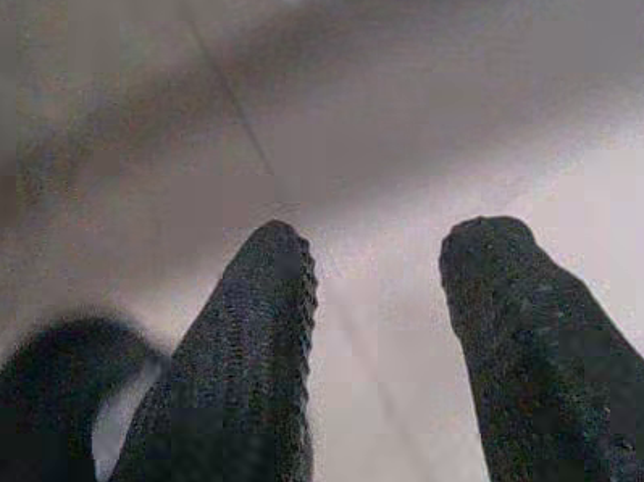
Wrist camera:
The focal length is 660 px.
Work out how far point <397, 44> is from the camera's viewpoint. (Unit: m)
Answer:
0.840 meters or so.
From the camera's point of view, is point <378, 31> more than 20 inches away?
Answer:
Yes.
